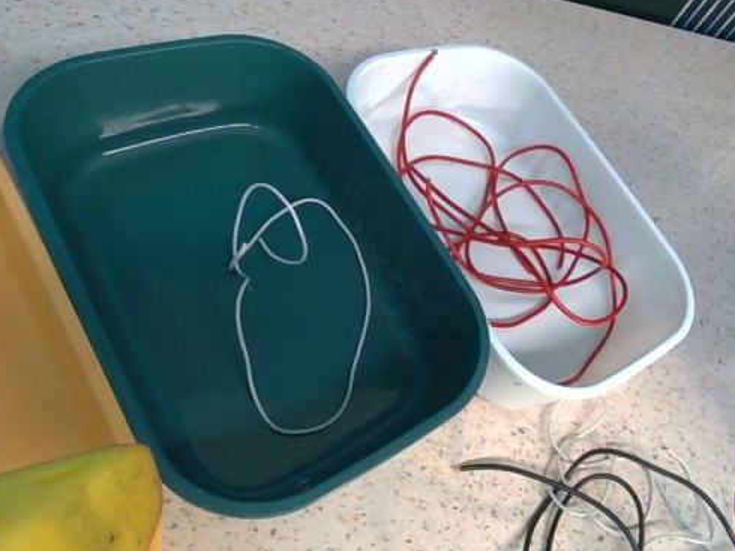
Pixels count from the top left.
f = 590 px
Prompt: Looking at this photo directly, which side of the picture is the white bin seen at 663,267 on, right or left?
Response: right

Prompt: Is the part of the white bin seen at 663,267 lost if only the left half of the frame is kept?
Response: yes

